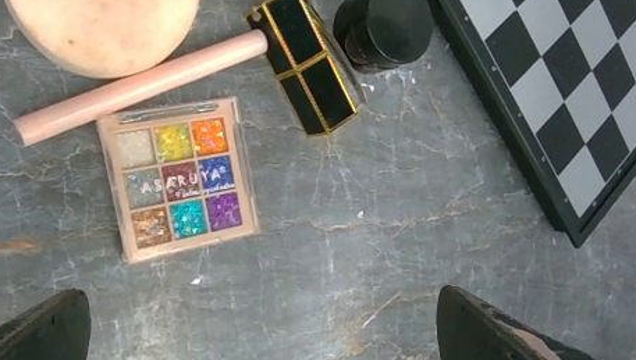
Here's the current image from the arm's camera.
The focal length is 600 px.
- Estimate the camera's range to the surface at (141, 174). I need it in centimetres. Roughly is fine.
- Looks like 28 cm.
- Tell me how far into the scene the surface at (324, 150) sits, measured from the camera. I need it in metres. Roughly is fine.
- Close to 0.34 m.
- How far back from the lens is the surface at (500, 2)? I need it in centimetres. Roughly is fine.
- I'd say 39 cm.
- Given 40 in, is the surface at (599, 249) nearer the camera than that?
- Yes
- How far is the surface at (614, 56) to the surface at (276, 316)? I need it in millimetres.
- roughly 302 mm
